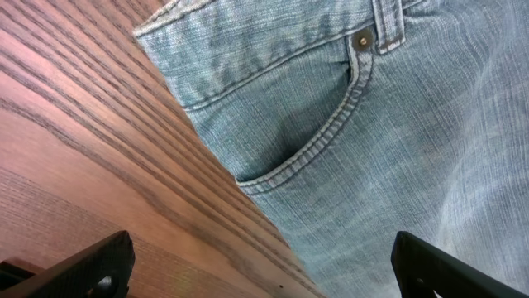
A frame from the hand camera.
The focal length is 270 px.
forward gripper travel left to the rivet at pixel (363,40): 76 mm
the rivet at pixel (363,40) side relative to gripper (left/right): right
gripper line to the rivet at pixel (363,40), vertical (wrist cam): 62 mm up
